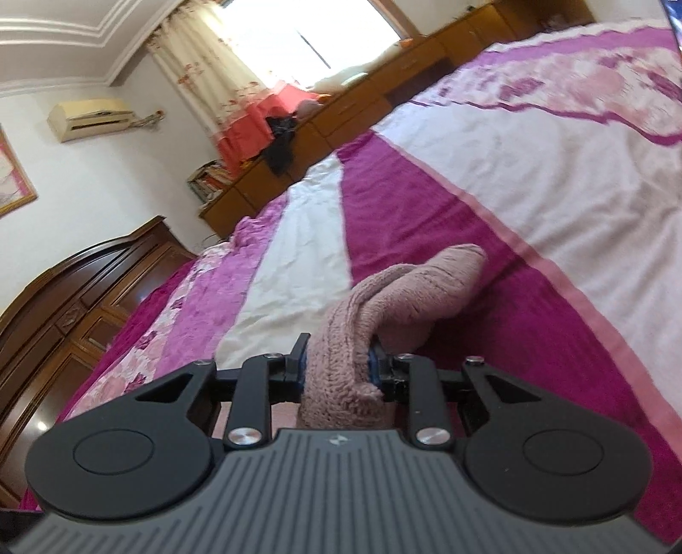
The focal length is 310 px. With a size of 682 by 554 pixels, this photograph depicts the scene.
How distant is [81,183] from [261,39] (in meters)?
1.87

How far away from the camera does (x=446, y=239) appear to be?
33.2 centimetres

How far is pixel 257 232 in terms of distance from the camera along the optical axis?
4.080ft

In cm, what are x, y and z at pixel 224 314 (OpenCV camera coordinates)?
(-27.1, 11.1, 70.2)

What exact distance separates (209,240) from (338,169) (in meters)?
1.67

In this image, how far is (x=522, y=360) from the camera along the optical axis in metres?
0.17

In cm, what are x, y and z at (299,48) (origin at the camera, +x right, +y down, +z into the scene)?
(-35.6, -187.3, 226.2)

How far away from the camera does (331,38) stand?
7.340 ft

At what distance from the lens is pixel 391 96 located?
202.2 cm

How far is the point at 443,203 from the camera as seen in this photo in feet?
1.29

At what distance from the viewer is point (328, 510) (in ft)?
0.13

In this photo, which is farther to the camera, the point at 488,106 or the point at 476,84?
the point at 476,84

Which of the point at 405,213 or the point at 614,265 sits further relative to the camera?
the point at 405,213

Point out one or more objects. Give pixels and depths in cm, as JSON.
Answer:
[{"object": "bedspread", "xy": [554, 205], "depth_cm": 23.9}, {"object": "air conditioner", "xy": [88, 117], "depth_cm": 151.8}]

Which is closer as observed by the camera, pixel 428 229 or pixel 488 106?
pixel 428 229

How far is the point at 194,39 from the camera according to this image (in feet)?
6.44

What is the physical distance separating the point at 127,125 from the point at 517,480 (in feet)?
9.89

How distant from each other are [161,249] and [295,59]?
190.0 centimetres
